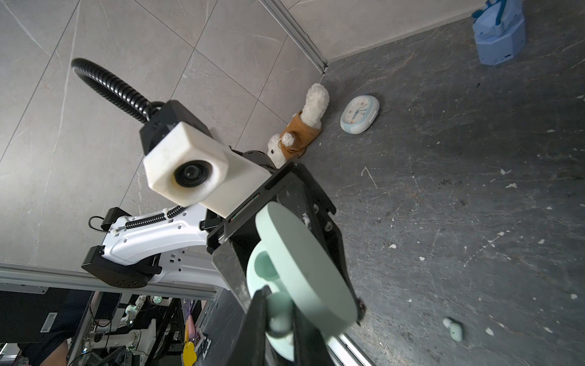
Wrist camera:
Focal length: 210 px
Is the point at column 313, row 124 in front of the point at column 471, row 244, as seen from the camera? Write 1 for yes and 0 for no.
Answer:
0
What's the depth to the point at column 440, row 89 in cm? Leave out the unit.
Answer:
45.2
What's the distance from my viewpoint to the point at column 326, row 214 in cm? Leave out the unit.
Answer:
15.3
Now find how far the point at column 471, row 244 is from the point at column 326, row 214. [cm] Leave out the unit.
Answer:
32.9
